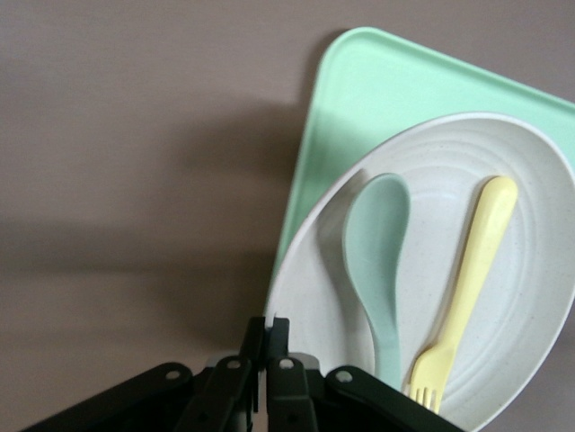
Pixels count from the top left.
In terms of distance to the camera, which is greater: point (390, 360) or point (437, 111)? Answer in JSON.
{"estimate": "point (437, 111)"}

